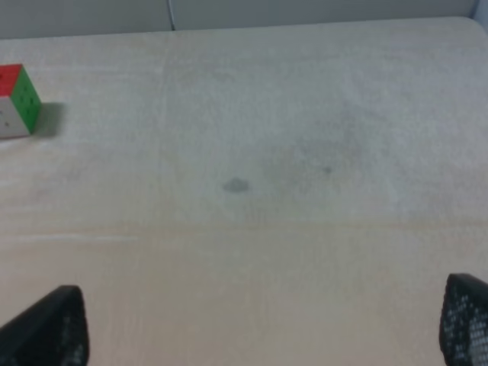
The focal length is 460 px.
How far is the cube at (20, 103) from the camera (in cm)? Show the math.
Physical span: about 8.0 cm
Endpoints: (20, 64), (20, 136)
Span in the image = 136 - 64 = 72 px
Distance from the camera = focal length * physical span / span in the image = 460 * 8.0 / 72 = 51.1 cm
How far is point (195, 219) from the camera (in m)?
0.447
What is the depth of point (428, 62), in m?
0.614
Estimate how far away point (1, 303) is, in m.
0.393
